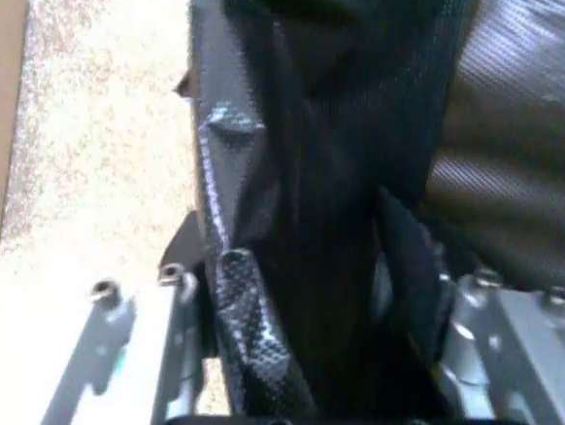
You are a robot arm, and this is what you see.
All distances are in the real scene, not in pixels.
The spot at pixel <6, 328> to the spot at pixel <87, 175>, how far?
approx 118mm

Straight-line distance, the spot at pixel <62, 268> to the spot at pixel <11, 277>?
I'd say 41mm.

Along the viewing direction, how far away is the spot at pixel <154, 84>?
The spot at pixel <154, 84> sits about 318mm away.

